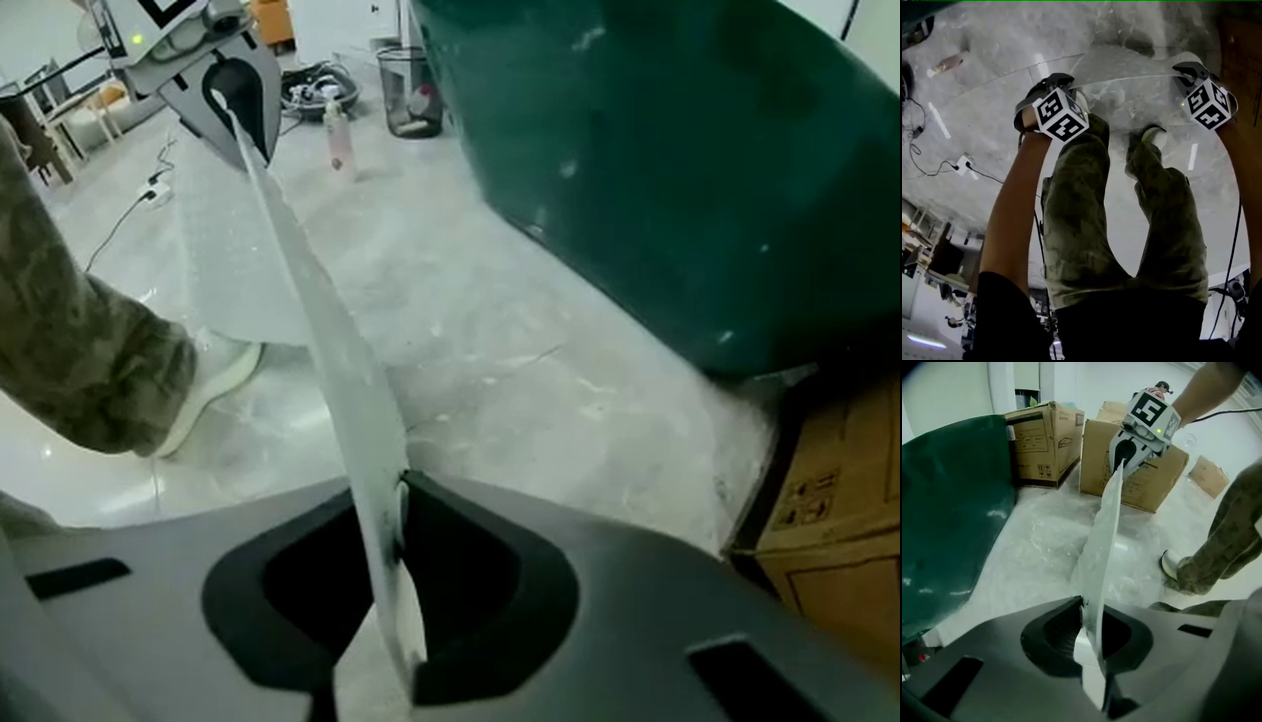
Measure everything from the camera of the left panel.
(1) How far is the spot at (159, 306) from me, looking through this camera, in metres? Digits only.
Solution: 0.529
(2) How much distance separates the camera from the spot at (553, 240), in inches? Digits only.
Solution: 25.8
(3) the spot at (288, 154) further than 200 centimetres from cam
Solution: nope
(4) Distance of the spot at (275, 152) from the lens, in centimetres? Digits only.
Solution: 84.8
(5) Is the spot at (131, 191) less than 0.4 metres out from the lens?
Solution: nope
